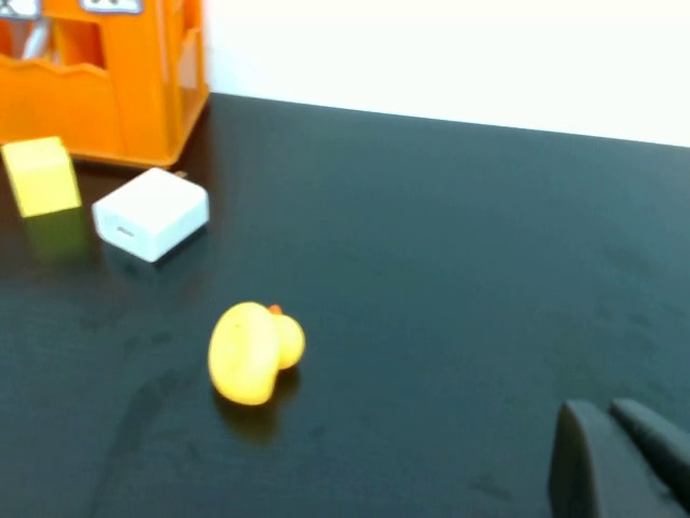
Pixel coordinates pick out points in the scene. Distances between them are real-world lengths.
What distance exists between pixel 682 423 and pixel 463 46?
33.1 cm

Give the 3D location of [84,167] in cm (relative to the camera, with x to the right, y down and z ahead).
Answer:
(-18.0, -7.4, 45.9)

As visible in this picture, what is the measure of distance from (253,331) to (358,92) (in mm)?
313

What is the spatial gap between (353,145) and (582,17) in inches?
7.99

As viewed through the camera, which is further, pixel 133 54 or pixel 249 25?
pixel 249 25

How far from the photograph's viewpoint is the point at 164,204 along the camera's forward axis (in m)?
0.40

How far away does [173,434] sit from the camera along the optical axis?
0.31 meters

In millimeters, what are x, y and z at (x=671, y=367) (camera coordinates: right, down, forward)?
(185, 53, 372)

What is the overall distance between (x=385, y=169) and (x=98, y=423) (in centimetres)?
28.2

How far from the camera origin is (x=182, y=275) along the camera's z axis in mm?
390

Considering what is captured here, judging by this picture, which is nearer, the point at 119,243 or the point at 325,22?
the point at 119,243

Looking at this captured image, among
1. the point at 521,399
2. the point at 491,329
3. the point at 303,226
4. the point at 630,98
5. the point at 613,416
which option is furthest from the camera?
the point at 630,98

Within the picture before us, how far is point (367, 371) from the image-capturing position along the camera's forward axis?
13.73 inches

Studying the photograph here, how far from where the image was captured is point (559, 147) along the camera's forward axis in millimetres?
552

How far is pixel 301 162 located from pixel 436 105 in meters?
0.14

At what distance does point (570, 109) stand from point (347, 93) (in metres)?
0.19

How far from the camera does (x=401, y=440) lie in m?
0.32

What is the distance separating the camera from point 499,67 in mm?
541

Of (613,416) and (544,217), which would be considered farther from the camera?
(544,217)

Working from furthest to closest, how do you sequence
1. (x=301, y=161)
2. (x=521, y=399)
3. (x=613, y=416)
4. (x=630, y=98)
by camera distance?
(x=630, y=98) → (x=301, y=161) → (x=521, y=399) → (x=613, y=416)

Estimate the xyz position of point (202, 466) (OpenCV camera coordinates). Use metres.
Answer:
(-0.064, 0.088, 0.298)

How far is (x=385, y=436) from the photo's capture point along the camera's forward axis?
0.32 meters

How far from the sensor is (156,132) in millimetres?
446
